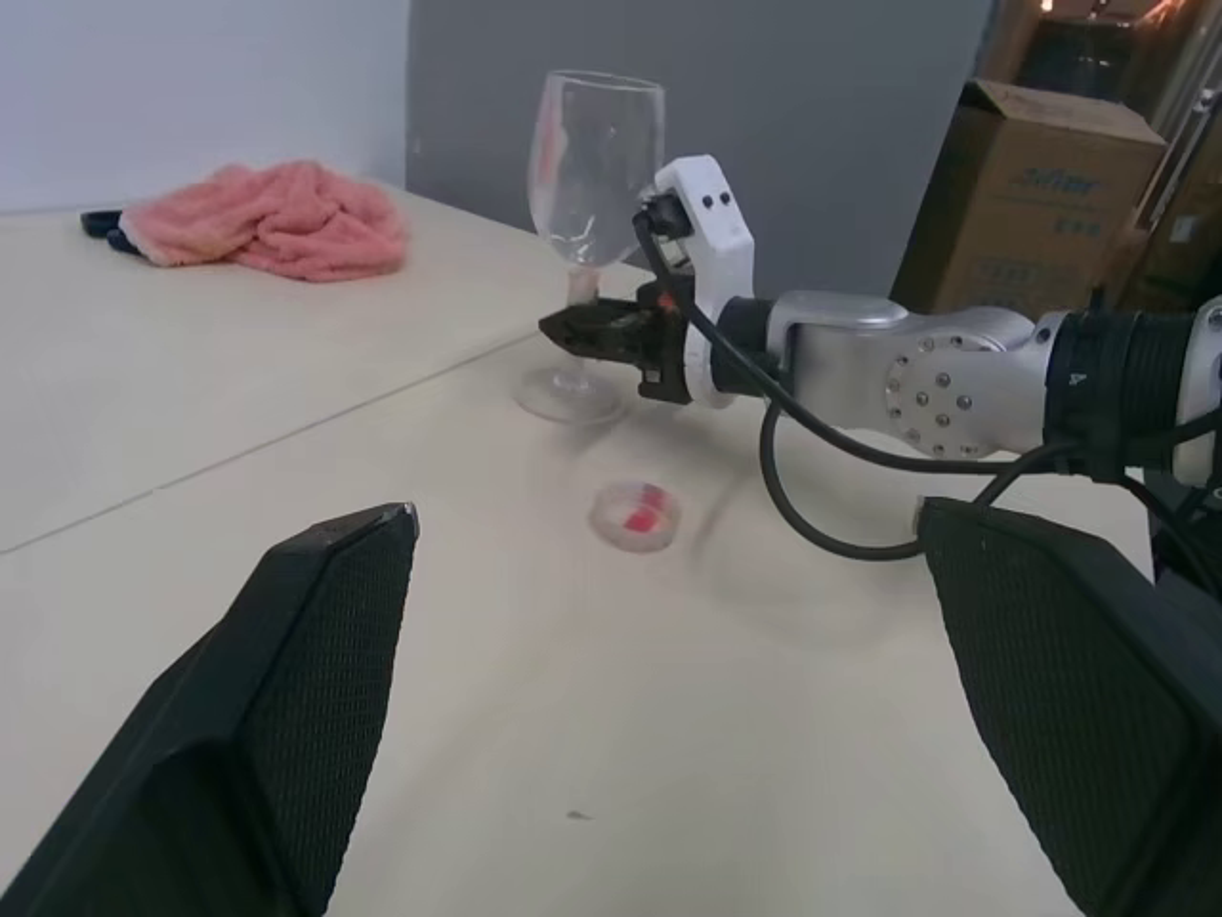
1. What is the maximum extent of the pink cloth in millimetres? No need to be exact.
197
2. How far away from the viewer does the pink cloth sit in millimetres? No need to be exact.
555
